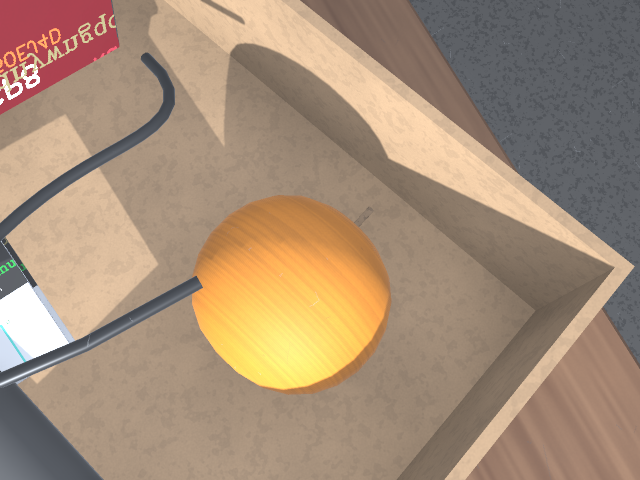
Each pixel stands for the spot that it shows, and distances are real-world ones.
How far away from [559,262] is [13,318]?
0.568 ft

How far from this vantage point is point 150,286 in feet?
0.873

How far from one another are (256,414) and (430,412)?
0.066m

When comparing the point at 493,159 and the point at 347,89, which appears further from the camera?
the point at 347,89

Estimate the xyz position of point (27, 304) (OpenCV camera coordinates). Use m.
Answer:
(-0.089, 0.020, 0.203)

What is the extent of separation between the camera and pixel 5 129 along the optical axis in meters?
0.284

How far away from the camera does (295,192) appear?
10.95 inches

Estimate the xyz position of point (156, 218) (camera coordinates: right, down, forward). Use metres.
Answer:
(-0.067, -0.009, 0.274)

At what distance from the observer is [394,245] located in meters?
0.272

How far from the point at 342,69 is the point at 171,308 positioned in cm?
11.4

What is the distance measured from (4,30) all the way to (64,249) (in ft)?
0.326

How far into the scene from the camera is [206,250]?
0.216m

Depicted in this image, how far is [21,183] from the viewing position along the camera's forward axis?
0.278 meters

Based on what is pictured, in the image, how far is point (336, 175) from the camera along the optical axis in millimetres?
281

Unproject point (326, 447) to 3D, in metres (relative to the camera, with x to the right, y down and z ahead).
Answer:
(0.002, 0.078, 0.250)

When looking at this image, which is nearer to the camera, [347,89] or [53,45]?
[53,45]

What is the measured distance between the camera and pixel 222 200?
277 millimetres

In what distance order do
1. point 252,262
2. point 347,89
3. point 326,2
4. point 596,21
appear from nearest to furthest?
point 252,262 < point 347,89 < point 326,2 < point 596,21

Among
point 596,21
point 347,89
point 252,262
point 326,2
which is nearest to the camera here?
point 252,262

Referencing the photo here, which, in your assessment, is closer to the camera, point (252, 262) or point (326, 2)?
point (252, 262)

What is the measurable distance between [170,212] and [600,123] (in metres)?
1.188

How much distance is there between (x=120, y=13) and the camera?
0.301m

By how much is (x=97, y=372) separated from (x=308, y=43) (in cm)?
14.6
